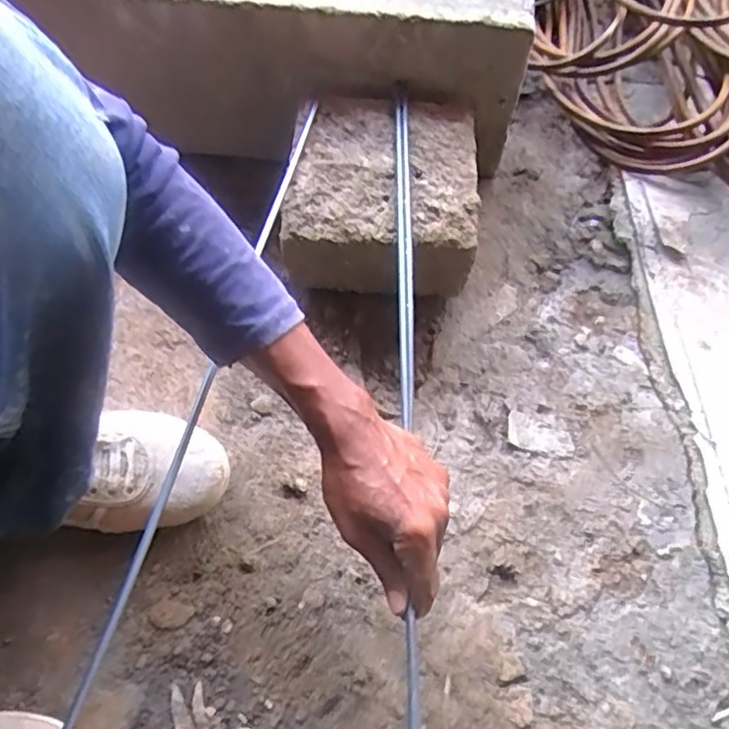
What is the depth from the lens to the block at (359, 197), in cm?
68.8
